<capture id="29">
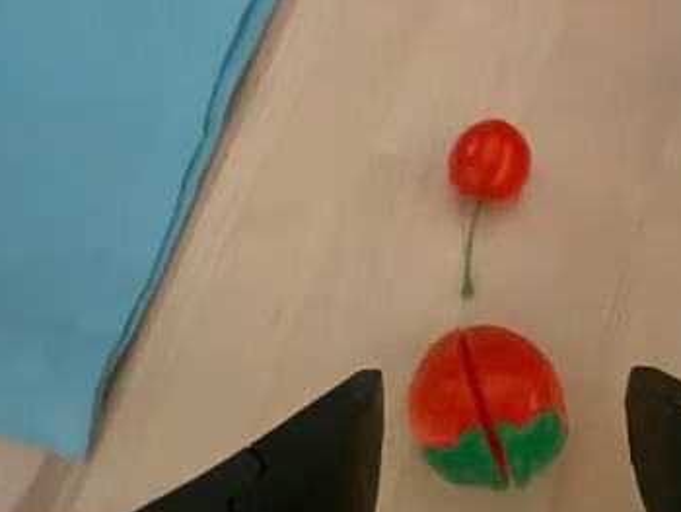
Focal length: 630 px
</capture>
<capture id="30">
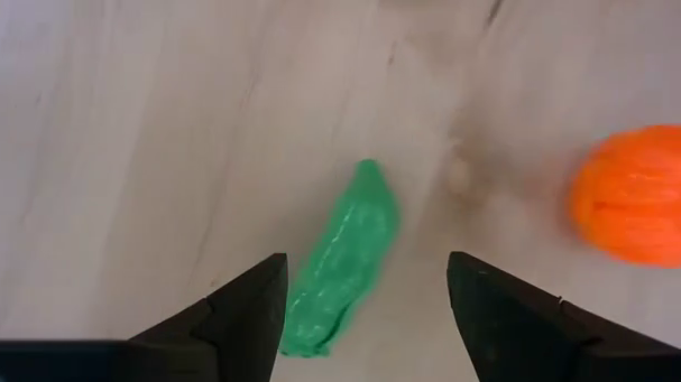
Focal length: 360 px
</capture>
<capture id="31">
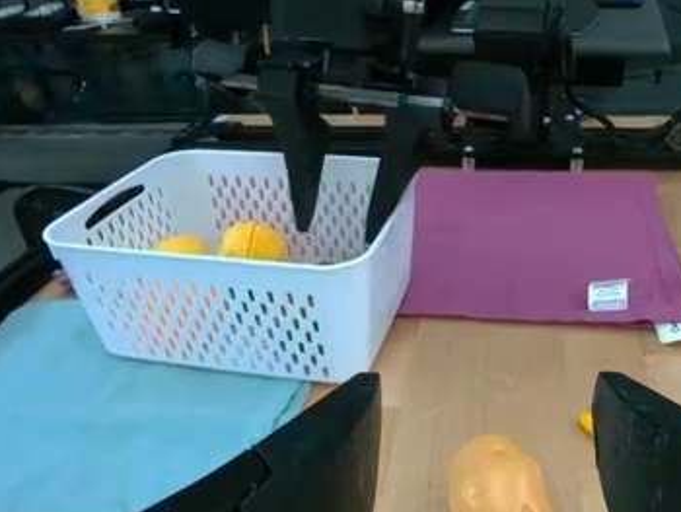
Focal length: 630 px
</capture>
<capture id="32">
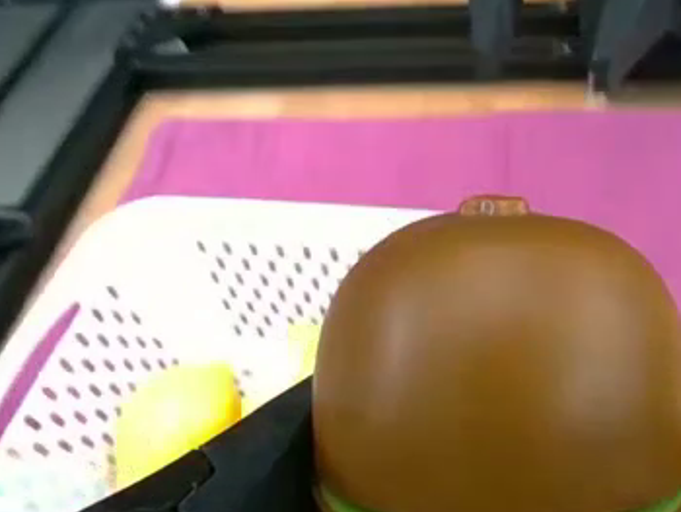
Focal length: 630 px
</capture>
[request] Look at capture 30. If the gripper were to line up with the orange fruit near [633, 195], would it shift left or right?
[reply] right
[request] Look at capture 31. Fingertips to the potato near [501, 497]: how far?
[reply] 16 cm
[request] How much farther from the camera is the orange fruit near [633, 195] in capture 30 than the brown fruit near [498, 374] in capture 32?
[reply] 6 cm
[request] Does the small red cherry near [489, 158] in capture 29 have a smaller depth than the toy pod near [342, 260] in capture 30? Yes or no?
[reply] no
